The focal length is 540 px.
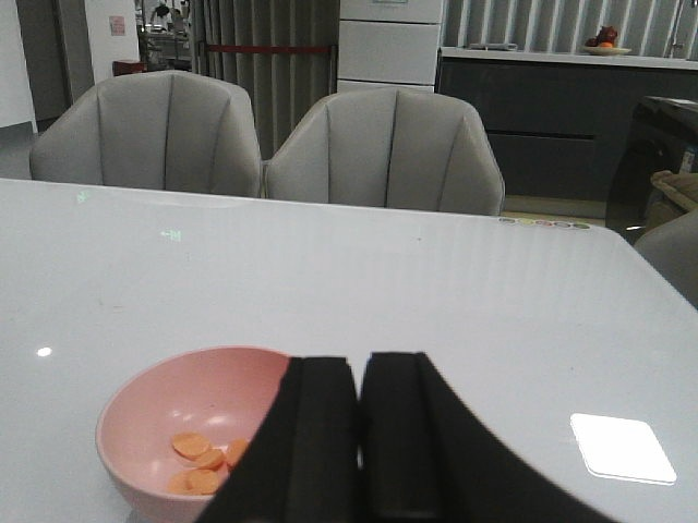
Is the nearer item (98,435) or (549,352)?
(98,435)

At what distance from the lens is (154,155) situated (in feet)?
3.952

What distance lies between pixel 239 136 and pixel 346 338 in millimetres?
718

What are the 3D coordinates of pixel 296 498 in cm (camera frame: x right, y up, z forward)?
(-0.7, -3.3, 7.2)

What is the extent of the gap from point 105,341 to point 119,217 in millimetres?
351

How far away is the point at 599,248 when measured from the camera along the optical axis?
0.757 m

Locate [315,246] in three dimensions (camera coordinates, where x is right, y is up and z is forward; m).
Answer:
(-0.041, 0.003, 0.716)

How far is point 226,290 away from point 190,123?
0.702 metres

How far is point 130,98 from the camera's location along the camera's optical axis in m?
1.182

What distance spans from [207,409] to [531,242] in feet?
1.795

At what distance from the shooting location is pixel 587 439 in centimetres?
39.7

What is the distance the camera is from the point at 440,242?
75.3 centimetres

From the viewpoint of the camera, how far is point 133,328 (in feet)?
1.670

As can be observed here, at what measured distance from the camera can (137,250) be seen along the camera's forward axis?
2.243 ft

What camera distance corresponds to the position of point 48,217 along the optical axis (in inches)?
30.69

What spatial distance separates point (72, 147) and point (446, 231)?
82.1 cm

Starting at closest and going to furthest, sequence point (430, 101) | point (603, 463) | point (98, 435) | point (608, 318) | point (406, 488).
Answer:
point (406, 488) → point (98, 435) → point (603, 463) → point (608, 318) → point (430, 101)

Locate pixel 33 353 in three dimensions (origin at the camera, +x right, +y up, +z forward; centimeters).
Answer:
(-26.8, -9.0, 46.4)

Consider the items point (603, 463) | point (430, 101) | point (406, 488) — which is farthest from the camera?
point (430, 101)

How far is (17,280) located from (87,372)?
21.8cm

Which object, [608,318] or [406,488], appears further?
[608,318]

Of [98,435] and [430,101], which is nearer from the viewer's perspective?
[98,435]

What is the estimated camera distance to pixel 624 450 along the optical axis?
1.272ft
